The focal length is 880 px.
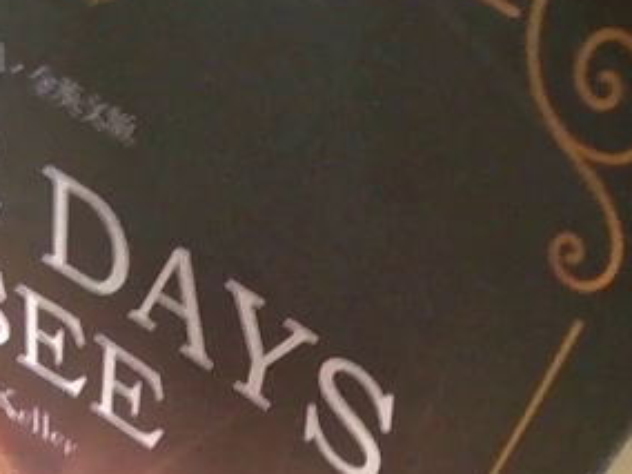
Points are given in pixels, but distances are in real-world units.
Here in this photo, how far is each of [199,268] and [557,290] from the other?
37mm

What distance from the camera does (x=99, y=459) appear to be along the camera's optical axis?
0.385 ft

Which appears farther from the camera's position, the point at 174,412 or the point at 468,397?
the point at 174,412

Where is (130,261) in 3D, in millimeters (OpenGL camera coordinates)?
(-20, -3, -97)

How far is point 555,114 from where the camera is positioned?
0.070 m

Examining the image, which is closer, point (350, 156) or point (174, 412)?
point (350, 156)

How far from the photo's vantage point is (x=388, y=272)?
82 millimetres

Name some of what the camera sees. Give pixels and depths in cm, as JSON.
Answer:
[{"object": "book", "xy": [192, 141], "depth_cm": 8.5}]

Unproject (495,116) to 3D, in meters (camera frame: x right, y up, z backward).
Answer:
(0.015, 0.010, -0.072)

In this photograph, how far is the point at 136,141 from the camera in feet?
0.289

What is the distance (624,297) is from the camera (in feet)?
0.242

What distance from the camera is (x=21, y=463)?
0.128 metres

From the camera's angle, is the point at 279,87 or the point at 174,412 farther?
the point at 174,412

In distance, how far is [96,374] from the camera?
0.109m

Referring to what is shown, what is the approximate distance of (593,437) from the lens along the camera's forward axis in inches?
3.19

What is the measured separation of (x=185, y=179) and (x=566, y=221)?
0.122ft

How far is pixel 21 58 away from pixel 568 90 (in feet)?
0.177

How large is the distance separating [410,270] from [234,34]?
26 mm
